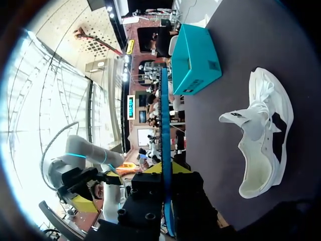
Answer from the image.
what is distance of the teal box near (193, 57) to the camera 33.9 centimetres
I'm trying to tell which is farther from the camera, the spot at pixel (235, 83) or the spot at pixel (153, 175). The spot at pixel (235, 83)
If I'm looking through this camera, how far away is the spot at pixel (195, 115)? 69.7 centimetres
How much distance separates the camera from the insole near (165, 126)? 8.4 centimetres
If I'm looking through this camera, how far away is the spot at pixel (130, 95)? 655.2 centimetres
